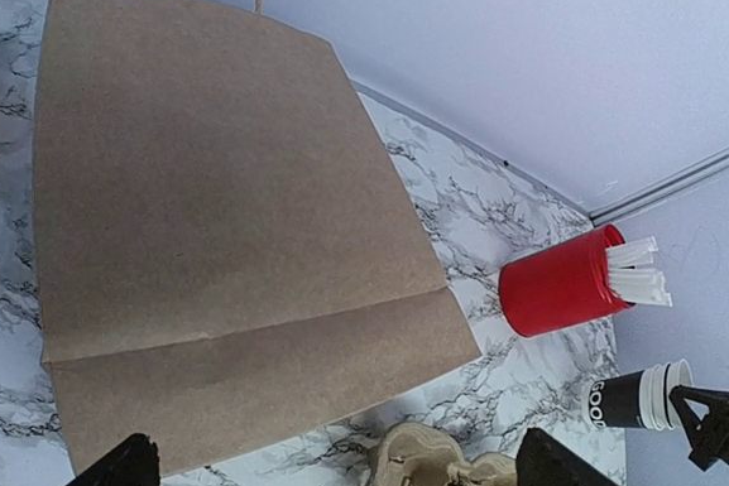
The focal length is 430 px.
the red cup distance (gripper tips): 437 millimeters
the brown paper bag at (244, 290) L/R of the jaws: left
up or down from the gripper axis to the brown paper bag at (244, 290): down
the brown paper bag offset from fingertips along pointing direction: 116 millimeters
